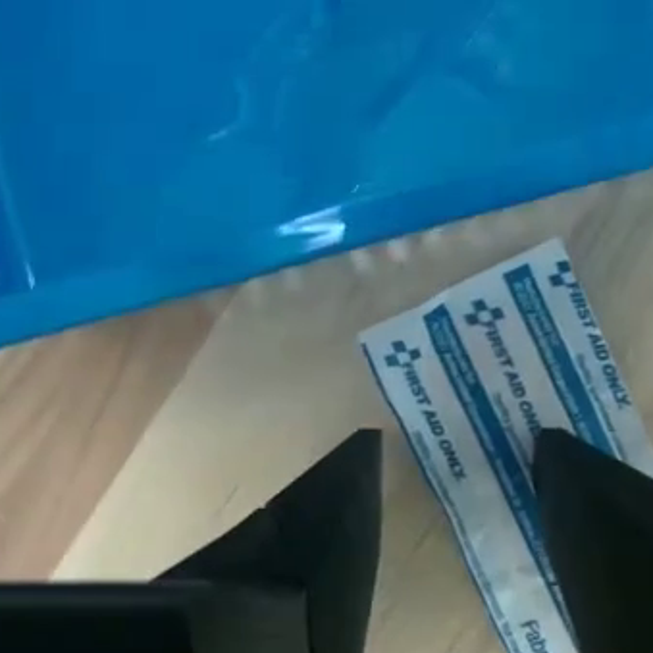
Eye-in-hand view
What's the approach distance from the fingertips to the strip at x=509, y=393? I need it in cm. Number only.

0.6

